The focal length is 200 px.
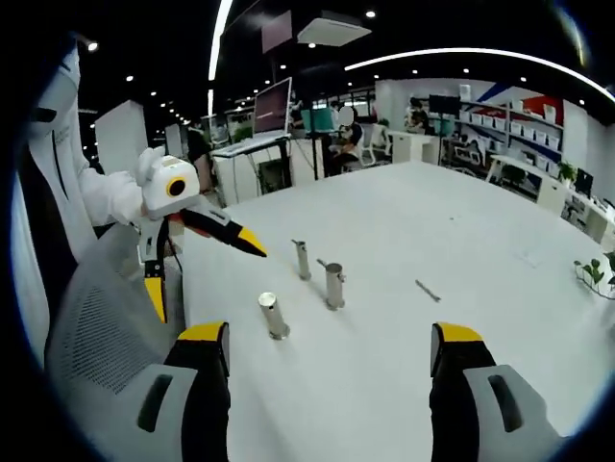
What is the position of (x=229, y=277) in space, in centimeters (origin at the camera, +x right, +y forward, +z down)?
(-15.5, 32.5, 7.2)

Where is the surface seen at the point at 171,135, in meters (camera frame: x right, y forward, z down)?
(-3.831, 3.809, -2.613)

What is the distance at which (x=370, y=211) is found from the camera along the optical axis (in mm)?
503

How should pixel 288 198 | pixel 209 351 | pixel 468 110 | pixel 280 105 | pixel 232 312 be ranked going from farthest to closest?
pixel 468 110, pixel 280 105, pixel 288 198, pixel 232 312, pixel 209 351

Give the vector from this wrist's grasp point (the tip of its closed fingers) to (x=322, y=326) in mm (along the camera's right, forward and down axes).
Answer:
(0, 112, 50)

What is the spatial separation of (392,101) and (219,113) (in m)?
4.755

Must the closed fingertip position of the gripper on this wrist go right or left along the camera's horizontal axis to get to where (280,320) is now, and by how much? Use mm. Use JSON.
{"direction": "left", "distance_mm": 48}

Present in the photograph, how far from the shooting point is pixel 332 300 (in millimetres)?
254

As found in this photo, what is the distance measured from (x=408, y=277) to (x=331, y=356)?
17.3 centimetres

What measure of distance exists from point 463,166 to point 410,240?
4527mm

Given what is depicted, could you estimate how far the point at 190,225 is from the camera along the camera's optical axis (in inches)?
9.91

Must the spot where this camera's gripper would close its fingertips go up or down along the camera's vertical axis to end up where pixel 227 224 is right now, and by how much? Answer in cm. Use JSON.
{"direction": "up", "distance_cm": 7.7}

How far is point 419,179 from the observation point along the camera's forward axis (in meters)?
0.722

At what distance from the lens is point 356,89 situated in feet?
15.906

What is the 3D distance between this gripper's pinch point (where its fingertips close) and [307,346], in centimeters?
11.3

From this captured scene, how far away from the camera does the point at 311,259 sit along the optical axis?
1.168ft

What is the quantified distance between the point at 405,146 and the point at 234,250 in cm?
342.8

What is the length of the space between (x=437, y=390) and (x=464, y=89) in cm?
590.0

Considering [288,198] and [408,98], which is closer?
[288,198]

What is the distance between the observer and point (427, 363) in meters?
0.174

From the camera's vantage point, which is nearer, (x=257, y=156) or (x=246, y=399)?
(x=246, y=399)

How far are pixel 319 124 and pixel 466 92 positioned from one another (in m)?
4.531

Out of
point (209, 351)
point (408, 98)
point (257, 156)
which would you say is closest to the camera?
point (209, 351)

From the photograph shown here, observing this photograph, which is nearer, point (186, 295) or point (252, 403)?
point (252, 403)

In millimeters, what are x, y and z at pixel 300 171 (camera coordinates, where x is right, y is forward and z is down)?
(-214, 2236, -726)

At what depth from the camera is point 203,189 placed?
3.264 meters

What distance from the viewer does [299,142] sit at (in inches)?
85.31
